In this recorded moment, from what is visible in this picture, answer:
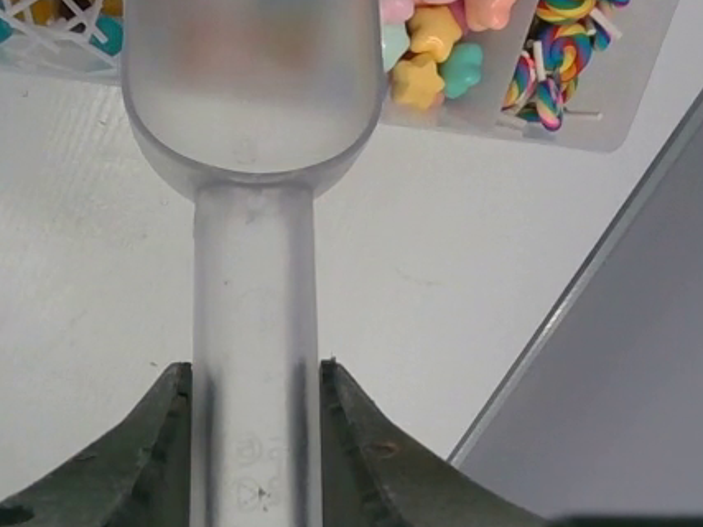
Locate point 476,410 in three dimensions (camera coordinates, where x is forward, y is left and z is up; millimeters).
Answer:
(463, -78, -95)

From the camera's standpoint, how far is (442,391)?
440mm

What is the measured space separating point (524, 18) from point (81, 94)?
0.580 ft

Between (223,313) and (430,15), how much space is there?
205mm

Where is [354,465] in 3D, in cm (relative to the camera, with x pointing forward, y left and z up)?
(8.8, 0.0, -2.5)

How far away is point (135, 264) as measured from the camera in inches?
12.33

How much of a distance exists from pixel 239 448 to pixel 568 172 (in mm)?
323

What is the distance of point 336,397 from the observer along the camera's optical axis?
0.115 metres

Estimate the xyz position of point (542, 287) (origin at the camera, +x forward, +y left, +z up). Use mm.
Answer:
(440, -112, -15)

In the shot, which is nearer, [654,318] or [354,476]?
[354,476]

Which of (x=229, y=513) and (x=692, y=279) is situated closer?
(x=229, y=513)

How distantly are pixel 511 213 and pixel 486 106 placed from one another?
108mm

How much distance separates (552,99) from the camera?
12.94 inches

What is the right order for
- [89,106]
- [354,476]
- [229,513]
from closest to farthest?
[354,476] < [229,513] < [89,106]

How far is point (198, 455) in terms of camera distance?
129 mm

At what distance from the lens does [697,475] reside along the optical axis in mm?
426

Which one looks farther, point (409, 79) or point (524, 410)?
point (524, 410)

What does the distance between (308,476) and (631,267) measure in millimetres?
409

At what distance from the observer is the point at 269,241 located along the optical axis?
14.0 cm

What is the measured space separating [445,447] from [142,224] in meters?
0.259

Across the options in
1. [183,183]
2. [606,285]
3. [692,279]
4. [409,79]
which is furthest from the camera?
[606,285]

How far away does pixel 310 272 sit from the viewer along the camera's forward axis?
14.4cm

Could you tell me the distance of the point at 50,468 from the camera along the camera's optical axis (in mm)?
338
